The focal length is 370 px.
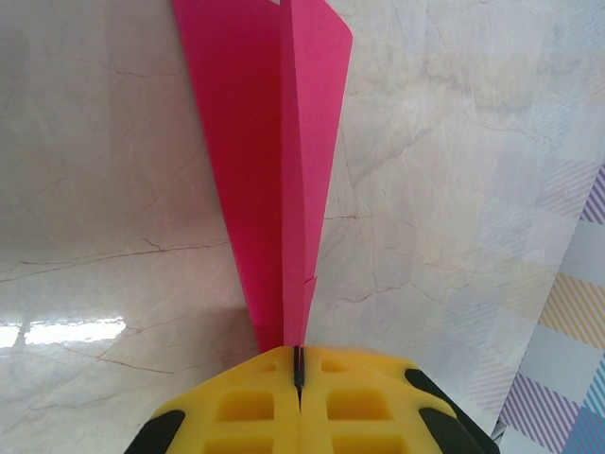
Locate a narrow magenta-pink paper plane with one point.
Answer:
(275, 170)

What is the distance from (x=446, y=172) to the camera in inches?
9.03

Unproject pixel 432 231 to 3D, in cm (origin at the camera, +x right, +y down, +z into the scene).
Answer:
(8.8, 0.2, 24.0)

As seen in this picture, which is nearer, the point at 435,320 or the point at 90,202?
the point at 90,202

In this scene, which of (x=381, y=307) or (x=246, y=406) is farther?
(x=381, y=307)

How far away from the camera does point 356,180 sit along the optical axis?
6.92 inches

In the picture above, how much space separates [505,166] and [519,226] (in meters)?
0.093

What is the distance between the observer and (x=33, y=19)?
0.085 meters

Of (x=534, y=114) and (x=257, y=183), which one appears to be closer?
(x=257, y=183)

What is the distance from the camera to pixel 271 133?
0.133 metres

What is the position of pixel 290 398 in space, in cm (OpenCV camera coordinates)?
(-0.1, 3.0, 6.6)

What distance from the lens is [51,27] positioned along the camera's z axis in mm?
87

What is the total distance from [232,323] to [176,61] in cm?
9.9

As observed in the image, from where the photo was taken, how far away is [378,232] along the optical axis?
7.89 inches

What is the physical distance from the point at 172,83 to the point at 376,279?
0.151 metres

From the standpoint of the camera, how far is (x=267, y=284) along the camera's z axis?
0.150 metres

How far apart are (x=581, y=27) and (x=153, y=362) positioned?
396mm

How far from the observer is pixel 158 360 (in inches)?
5.29
